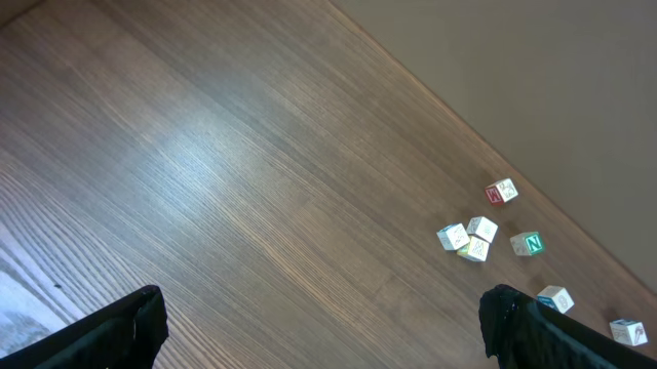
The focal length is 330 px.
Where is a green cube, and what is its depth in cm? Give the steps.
Location: (531, 243)
Edges: (514, 249), (541, 238)
Size in pixels = √((541 - 514)² + (249 - 238)²) = 29 px
Physical size ≈ 4.3 cm
Distance from the camera = focal length · physical size / size in pixels = 330 · 4.3 / 29 = 48.9 cm
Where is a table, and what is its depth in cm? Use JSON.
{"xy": [257, 185], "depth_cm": 47.7}
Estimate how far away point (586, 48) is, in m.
0.391
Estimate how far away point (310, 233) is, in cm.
47.7
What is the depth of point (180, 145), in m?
0.468
